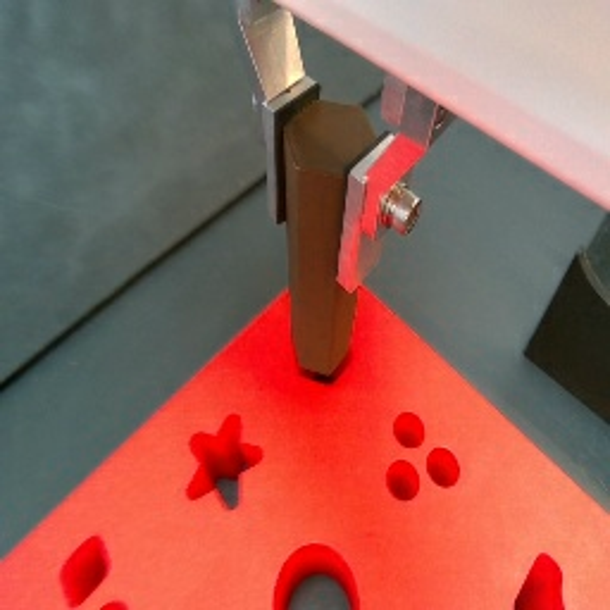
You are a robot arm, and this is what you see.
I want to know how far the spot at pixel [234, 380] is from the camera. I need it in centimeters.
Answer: approx. 20.8 centimeters
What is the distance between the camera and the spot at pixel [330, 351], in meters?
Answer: approx. 0.175 meters
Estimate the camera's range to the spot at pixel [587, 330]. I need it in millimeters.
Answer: approx. 214 millimeters
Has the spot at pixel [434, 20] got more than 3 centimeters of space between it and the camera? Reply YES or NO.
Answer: YES
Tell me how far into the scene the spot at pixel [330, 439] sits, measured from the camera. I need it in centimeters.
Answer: approx. 18.7 centimeters
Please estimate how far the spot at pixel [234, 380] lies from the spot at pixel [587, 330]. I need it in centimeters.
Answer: approx. 20.4 centimeters
